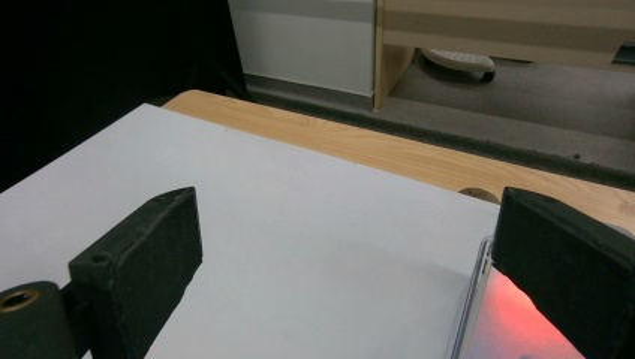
From the phone at (494,320) to the spot at (475,138) it is 1.26 m.
The range from the camera to the phone at (494,320) is 0.25 m.
When the spot at (632,99) and the spot at (608,181) are compared by camera distance, the farther is the spot at (632,99).
In this image, the depth of the spot at (438,246) is roughly 0.31 m.
The camera depth at the spot at (547,109) is 1.46 m.
The spot at (146,18) and the spot at (632,99) sit about 2.11 m from each other.
